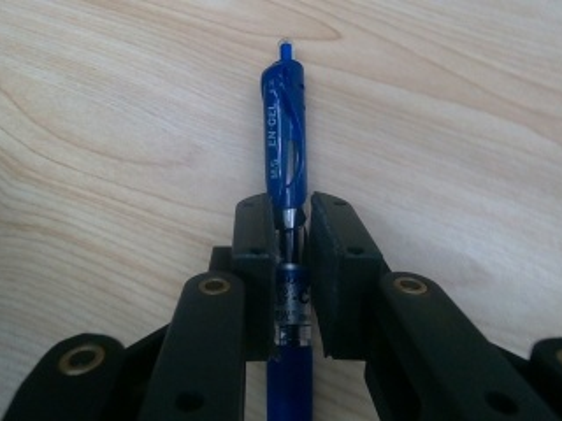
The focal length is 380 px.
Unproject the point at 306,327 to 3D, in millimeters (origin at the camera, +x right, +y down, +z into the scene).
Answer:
(5, 26, 85)

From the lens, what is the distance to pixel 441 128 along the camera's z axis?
0.414 feet

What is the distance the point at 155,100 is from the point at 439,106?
9.5 cm

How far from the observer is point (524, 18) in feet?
0.457

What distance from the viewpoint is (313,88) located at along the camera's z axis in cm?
13.1

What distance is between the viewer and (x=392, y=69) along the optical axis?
13.3 cm

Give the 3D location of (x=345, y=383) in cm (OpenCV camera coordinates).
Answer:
(1.6, 4.5, 10.0)

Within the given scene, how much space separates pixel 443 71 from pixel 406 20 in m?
0.024

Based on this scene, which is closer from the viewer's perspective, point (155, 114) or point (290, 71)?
point (290, 71)

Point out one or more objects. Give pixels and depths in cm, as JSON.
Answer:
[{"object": "blue gel pen", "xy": [285, 113], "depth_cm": 9.7}]

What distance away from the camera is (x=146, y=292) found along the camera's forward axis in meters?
0.110

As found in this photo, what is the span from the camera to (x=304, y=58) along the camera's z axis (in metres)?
0.134

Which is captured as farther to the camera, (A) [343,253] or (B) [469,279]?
(B) [469,279]

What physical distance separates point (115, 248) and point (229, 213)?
0.037 m

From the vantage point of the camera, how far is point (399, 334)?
6.2cm

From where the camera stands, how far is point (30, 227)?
11.5 centimetres

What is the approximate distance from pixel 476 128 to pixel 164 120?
10.2cm

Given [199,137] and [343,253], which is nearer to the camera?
[343,253]
